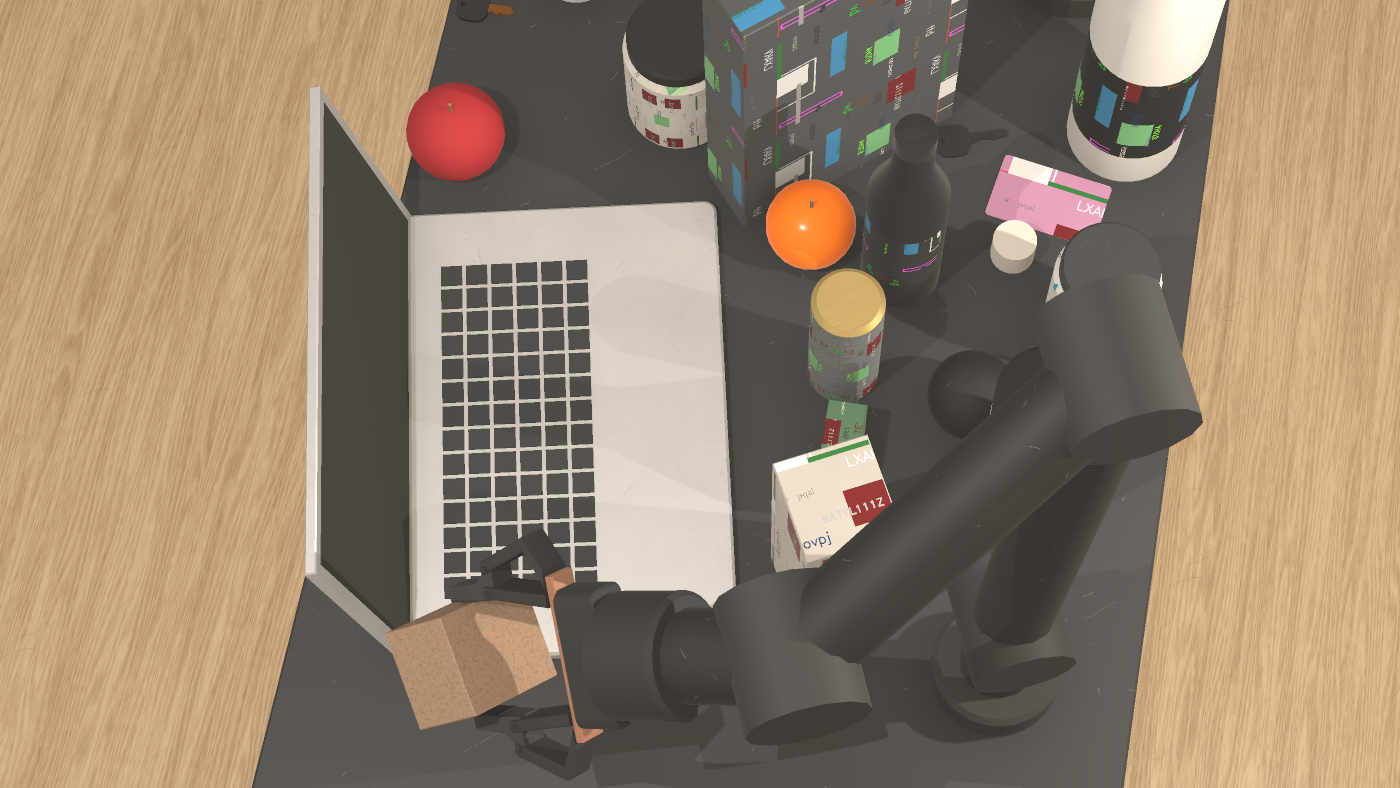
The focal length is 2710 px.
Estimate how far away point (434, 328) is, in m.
2.035
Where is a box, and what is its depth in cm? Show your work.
Location: (469, 659)
Edge pixels: (403, 681), (541, 631)
Size in the image = sqrt((541 - 403)^2 + (681 - 631)^2) = 147 px
Real size: about 9.0 cm
Depth = focal length * real size / size in the image = 2710 * 9.0 / 147 = 165.9 cm
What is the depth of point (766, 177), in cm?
201.1
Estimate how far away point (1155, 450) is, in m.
1.423
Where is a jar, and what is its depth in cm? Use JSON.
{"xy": [667, 72], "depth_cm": 199.6}
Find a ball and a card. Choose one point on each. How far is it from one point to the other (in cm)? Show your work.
Ball: at (963, 390), depth: about 195.3 cm
Card: at (1046, 198), depth: about 207.7 cm
Gap across the image: about 16.6 cm
Depth gap = 207.7 - 195.3 = 12.4 cm
Straight-line distance = sqrt(gap across the image^2 + depth gap^2) = sqrt(16.6^2 + 12.4^2) = 20.7 cm
